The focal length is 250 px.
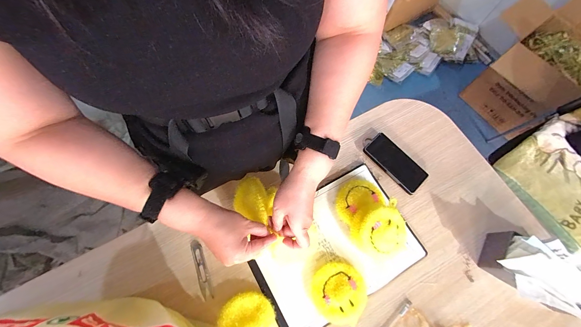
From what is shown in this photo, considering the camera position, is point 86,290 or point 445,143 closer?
point 86,290

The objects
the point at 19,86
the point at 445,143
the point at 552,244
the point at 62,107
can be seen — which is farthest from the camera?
the point at 445,143

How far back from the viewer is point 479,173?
650 mm

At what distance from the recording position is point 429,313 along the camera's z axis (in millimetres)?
540

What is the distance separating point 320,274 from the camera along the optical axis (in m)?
0.533

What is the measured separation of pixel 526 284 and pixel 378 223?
0.318m

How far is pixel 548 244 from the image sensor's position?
50.1 cm

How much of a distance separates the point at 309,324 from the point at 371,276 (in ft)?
0.555

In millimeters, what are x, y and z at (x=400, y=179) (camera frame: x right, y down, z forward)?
(277, 40, 628)

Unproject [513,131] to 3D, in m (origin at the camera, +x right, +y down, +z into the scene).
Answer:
(1.209, -0.175, 1.349)

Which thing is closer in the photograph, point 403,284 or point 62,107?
point 62,107

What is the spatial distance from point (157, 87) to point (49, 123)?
0.144 metres

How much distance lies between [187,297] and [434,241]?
57.4 centimetres

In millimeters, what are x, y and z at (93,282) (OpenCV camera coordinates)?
(-422, 255, 532)

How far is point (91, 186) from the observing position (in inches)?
12.08

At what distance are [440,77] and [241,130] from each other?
1.765 meters

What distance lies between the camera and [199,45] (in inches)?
9.47

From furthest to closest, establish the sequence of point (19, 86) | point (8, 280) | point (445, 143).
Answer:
point (8, 280)
point (445, 143)
point (19, 86)

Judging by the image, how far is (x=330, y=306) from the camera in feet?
1.667

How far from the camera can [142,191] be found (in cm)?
32.2

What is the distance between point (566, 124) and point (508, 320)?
3.060 ft

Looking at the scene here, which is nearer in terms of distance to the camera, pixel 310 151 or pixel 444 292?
pixel 310 151

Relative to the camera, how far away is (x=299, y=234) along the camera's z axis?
0.382 meters
